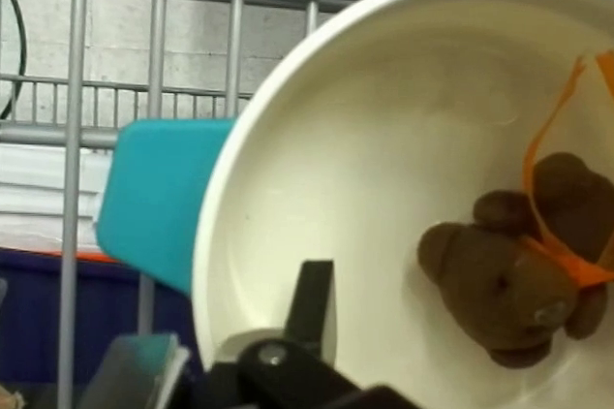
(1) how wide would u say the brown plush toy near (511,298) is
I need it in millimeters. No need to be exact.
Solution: ~27 millimetres
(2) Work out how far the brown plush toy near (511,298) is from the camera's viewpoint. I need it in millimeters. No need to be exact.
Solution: ~174 millimetres
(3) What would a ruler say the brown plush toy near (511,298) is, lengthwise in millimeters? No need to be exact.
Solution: ~46 millimetres
